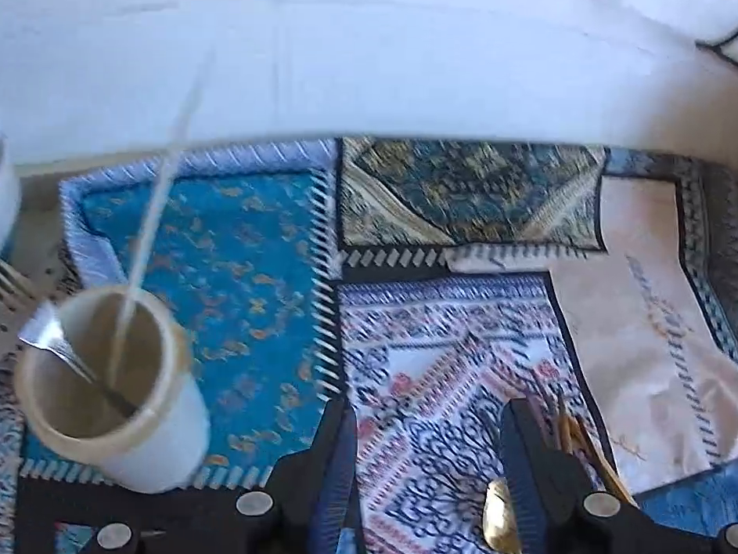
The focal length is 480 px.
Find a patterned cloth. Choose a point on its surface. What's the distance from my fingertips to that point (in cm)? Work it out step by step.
Where the fingertips would meet: at (429, 418), depth ≈ 13.1 cm
Patterned cloth: at (405, 196), depth ≈ 40.1 cm
Ahead = object depth − fingertip depth = 40.1 − 13.1 = 27.0 cm
Right of the fingertips ≈ -2.1 cm
Down from the fingertips ≈ -11.6 cm
Total distance = √(ahead² + right² + down²) = √(27.0² + (-2.1)² + (-11.6)²) = 29.5 cm
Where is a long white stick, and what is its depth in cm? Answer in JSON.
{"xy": [178, 135], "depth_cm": 32.9}
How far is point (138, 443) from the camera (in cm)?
17.2
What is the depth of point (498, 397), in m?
0.32
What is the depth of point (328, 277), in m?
0.35
